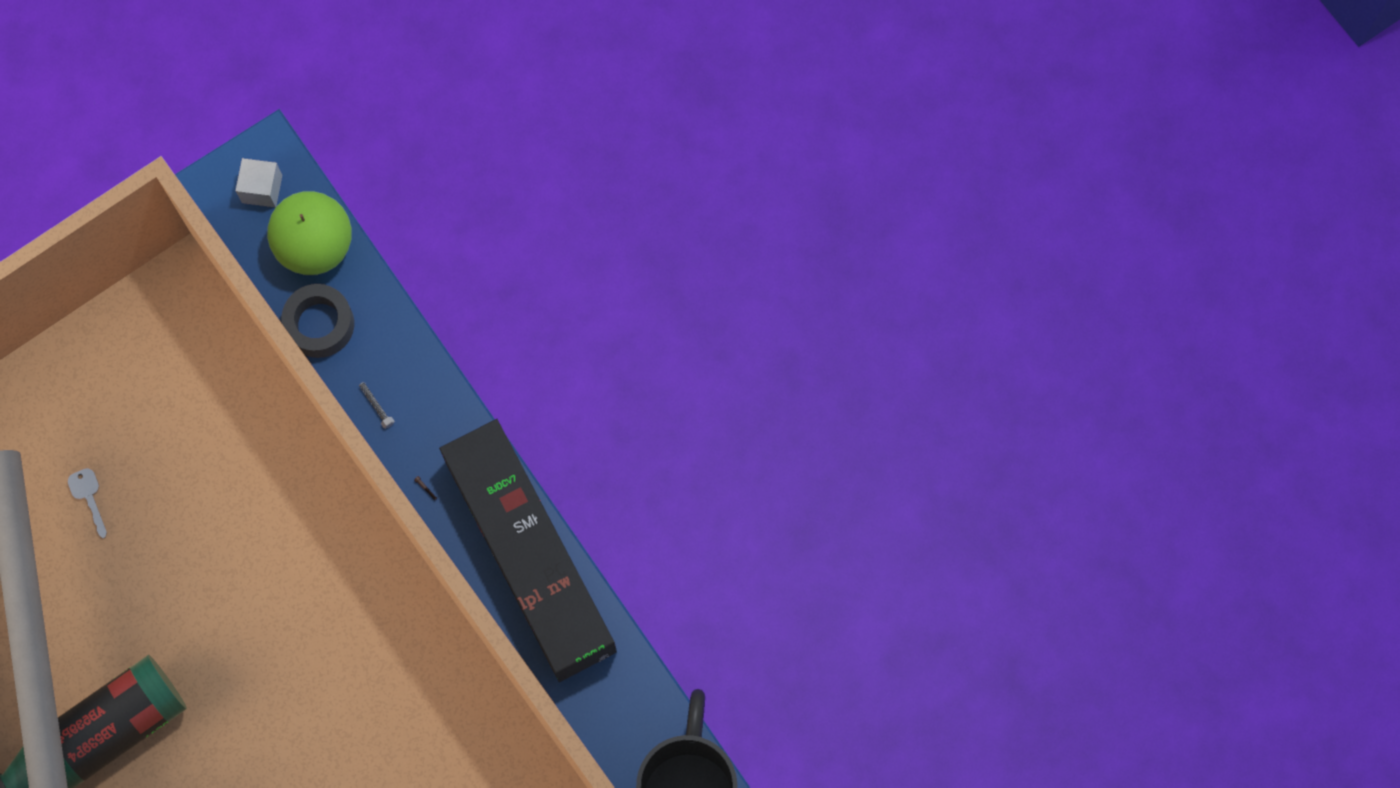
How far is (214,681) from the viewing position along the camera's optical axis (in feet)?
5.724

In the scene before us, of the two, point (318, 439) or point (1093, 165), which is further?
point (1093, 165)

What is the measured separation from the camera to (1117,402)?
266.0 centimetres

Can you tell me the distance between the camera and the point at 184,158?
9.002 ft

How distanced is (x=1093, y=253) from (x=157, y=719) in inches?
52.59

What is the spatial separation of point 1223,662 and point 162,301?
4.122 feet

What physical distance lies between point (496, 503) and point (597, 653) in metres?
0.127

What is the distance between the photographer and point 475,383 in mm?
2671

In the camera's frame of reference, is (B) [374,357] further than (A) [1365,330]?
No

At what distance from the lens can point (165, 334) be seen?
181.4 centimetres

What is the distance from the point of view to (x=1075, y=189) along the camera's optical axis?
272.6 cm

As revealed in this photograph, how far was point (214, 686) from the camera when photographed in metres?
1.744

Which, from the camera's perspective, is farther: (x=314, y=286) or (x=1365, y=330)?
(x=1365, y=330)

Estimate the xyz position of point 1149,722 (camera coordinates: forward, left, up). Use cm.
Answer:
(256.7, -46.4, -33.9)

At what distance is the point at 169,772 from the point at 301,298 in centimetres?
35.0

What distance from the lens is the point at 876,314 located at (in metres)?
2.689

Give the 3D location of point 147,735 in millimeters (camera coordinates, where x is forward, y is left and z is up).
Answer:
(1712, 380, -235)
